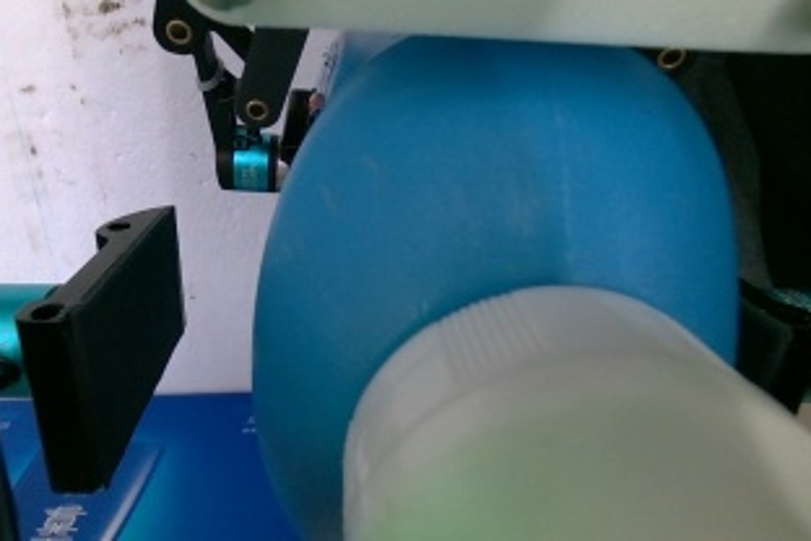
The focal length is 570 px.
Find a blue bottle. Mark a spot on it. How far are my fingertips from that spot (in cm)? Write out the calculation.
Where the fingertips would meet: pixel (383, 266), depth: about 11.4 cm
Blue bottle: pixel (508, 170), depth: about 6.7 cm
Forward = object depth - fingertip depth = 6.7 - 11.4 = -4.7 cm
Right of the fingertips: about 1.1 cm
Down from the fingertips: about -1.4 cm
Total distance = sqrt(forward^2 + right^2 + down^2) = sqrt((-4.7)^2 + 1.1^2 + (-1.4)^2) = 5.0 cm
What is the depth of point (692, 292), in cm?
6.8
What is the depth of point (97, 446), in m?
0.092
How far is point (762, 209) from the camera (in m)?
0.353
